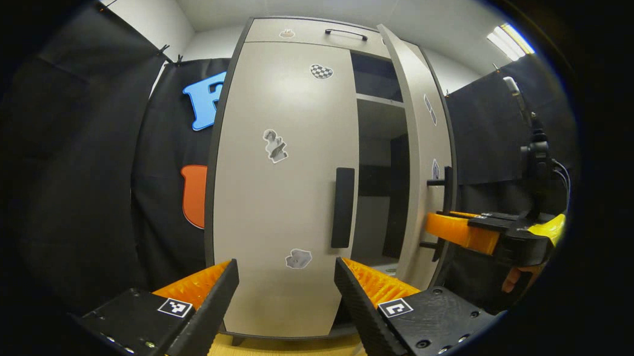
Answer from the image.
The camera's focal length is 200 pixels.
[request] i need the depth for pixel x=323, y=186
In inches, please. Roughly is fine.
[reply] ~12 inches
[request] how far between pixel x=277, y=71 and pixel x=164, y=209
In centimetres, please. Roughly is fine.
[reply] ~66 centimetres
